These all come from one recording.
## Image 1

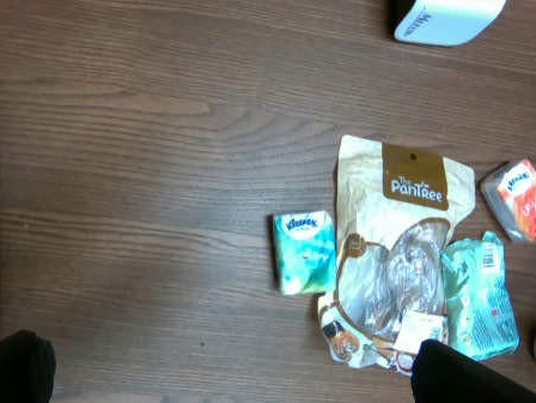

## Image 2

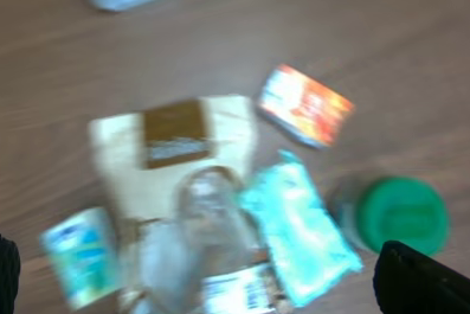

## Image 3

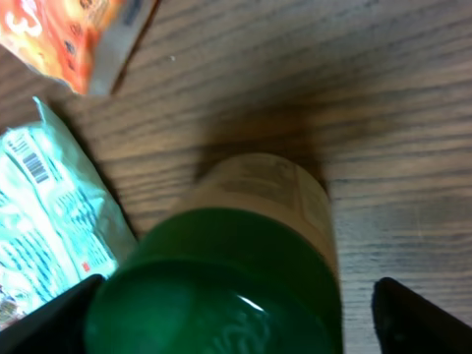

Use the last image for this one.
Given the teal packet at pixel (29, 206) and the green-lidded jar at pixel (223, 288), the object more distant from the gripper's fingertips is the teal packet.
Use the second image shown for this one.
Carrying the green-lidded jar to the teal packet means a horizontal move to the left in the frame.
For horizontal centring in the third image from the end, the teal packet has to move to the left.
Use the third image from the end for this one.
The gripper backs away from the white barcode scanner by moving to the left.
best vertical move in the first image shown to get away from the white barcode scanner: down
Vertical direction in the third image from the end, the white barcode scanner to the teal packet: down.
